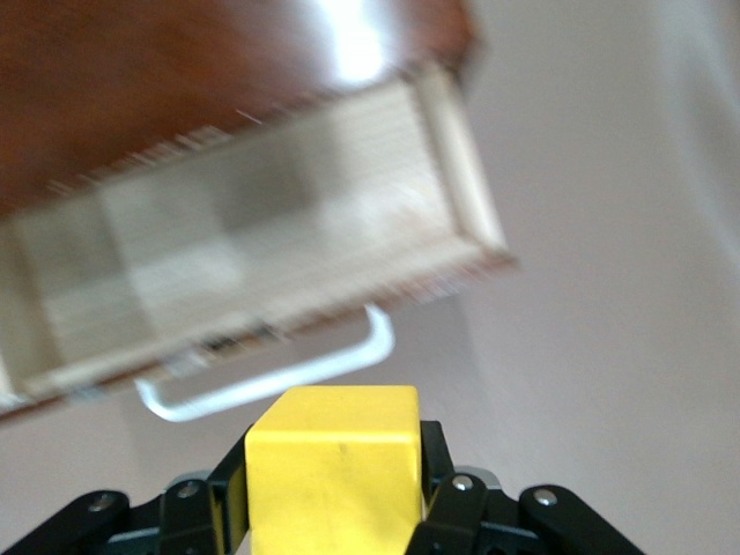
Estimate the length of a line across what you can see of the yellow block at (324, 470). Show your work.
Physical span ≈ 4.9 cm
Edge pixels: (248, 470), (420, 470)
Span in the image = 420 - 248 = 172 px
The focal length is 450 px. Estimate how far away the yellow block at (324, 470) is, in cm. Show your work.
Distance from the camera = focal length * physical span / span in the image = 450 * 4.9 / 172 = 12.8 cm
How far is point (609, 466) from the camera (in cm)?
42.4
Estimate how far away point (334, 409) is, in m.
0.144
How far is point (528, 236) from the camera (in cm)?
42.5
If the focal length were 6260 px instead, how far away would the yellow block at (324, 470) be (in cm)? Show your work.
Distance from the camera = focal length * physical span / span in the image = 6260 * 4.9 / 172 = 178.3 cm
